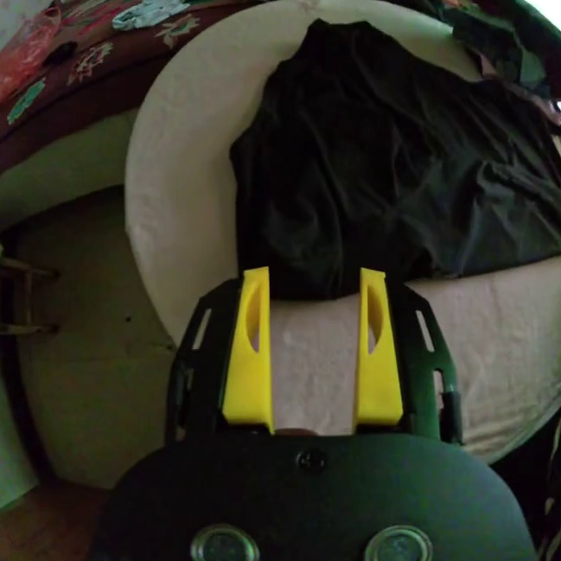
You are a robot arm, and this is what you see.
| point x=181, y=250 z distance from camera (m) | 0.23 |
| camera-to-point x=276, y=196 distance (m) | 0.23 |
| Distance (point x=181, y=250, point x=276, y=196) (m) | 0.10 |
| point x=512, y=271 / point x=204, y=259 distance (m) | 0.38 |
